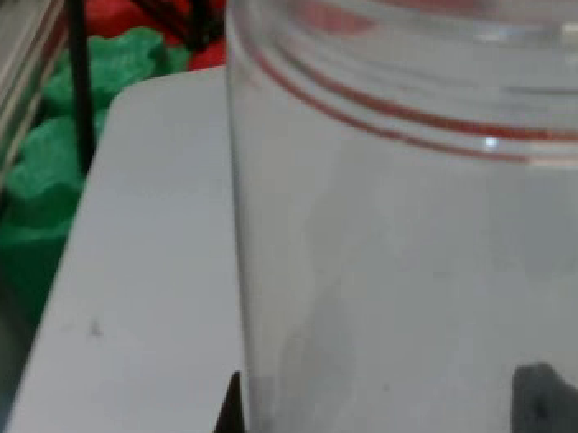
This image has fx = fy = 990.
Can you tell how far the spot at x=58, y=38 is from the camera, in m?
1.059
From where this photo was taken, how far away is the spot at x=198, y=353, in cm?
57.6
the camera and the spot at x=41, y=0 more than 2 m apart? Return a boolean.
false
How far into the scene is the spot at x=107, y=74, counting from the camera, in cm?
97.4
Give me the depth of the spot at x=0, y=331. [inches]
36.3
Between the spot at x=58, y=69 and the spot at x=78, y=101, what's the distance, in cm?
21.2
